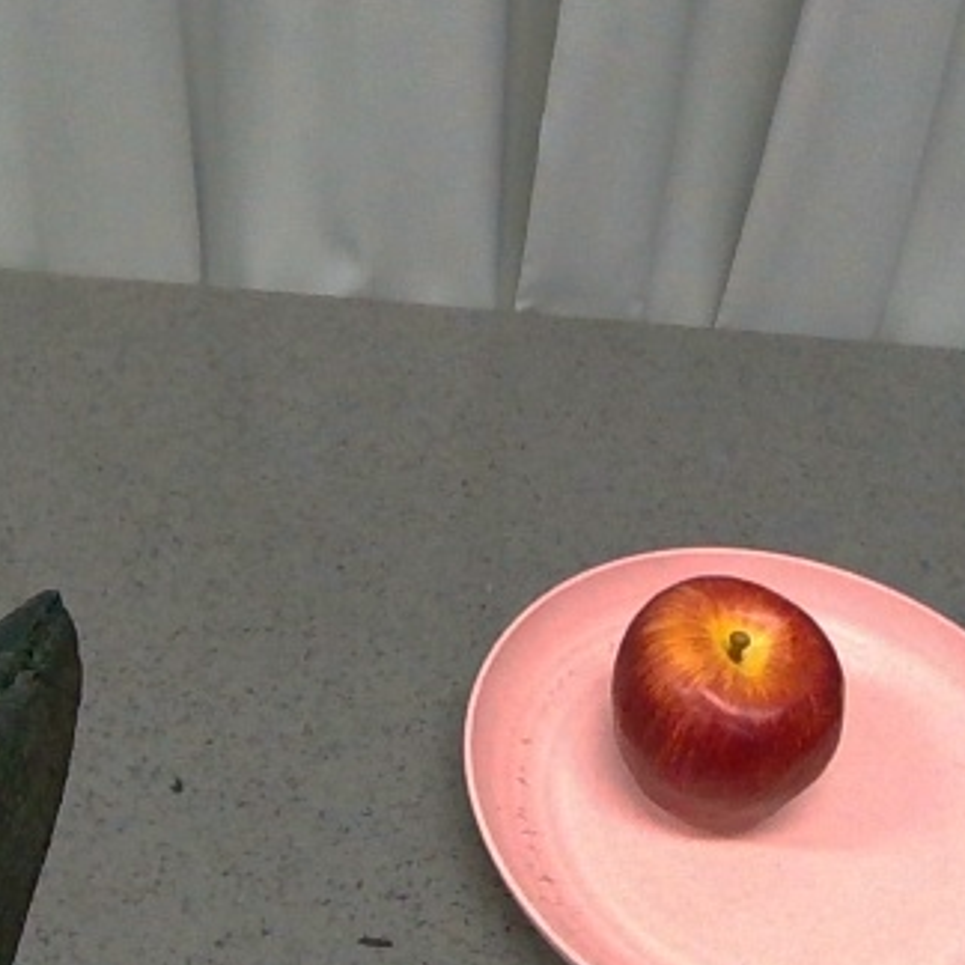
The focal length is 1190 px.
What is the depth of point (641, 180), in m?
0.70
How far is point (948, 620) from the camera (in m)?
0.48
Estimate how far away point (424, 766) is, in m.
0.44
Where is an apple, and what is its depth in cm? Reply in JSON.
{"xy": [731, 683], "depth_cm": 39.2}
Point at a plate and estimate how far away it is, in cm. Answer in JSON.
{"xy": [909, 924], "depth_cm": 39.4}
